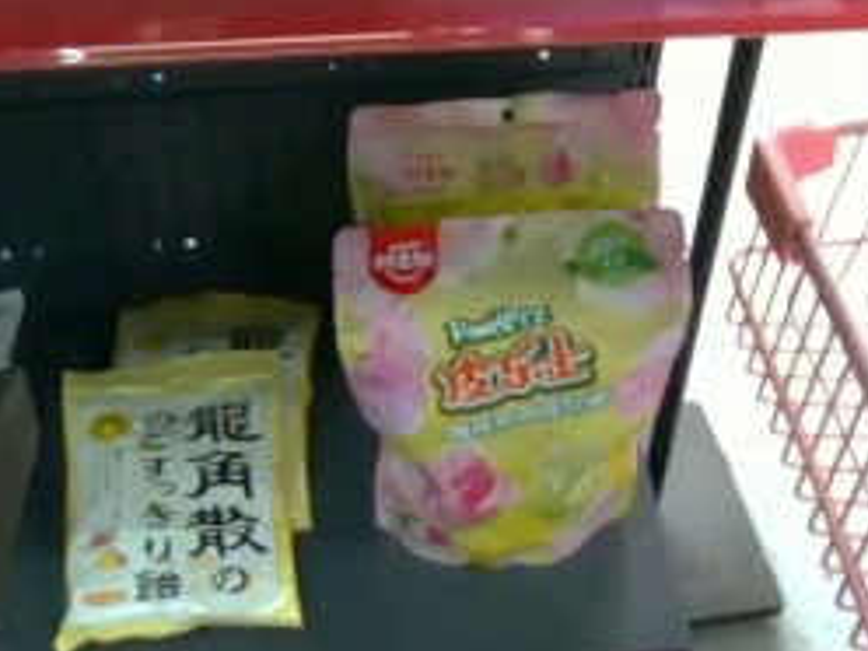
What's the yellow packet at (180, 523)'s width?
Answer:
Around 12 centimetres.
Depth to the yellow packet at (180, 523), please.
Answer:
Around 64 centimetres.
